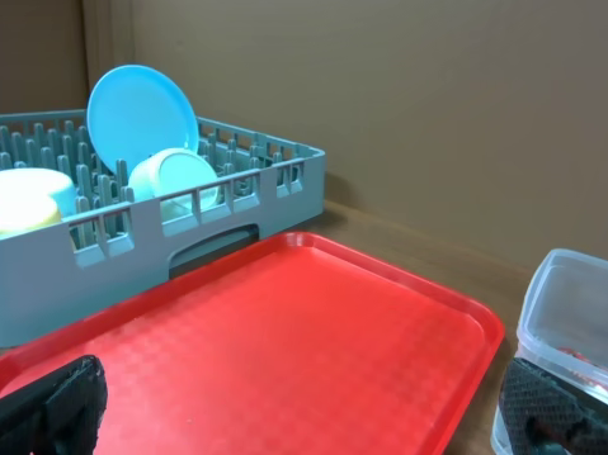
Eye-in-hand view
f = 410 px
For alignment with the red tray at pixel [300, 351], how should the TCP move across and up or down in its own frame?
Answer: Go 0.4 cm left and 18.9 cm down.
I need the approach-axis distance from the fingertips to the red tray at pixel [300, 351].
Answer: Estimated 22.2 cm.
